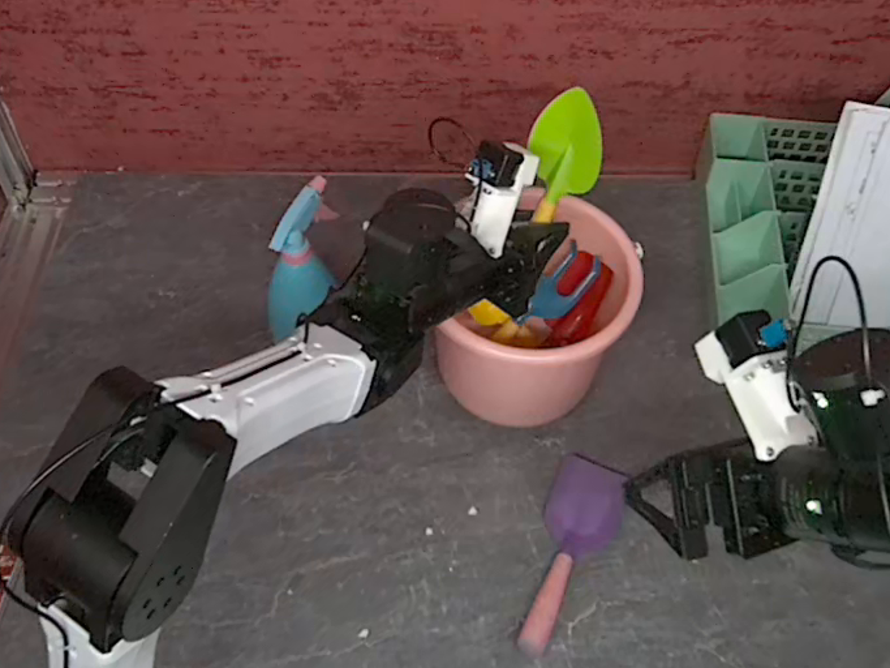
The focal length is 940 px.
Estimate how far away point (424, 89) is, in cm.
116.0
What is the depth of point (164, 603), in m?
0.532
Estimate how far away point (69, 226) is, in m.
1.193
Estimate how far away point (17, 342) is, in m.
1.092
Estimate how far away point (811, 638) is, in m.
0.872
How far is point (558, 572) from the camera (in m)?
0.891
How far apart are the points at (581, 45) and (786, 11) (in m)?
0.232
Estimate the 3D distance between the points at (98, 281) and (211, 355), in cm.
18.8
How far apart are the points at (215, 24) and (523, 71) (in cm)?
36.4
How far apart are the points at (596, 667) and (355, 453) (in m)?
0.312
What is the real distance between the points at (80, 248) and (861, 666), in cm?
95.9
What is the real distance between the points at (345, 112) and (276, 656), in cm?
63.7
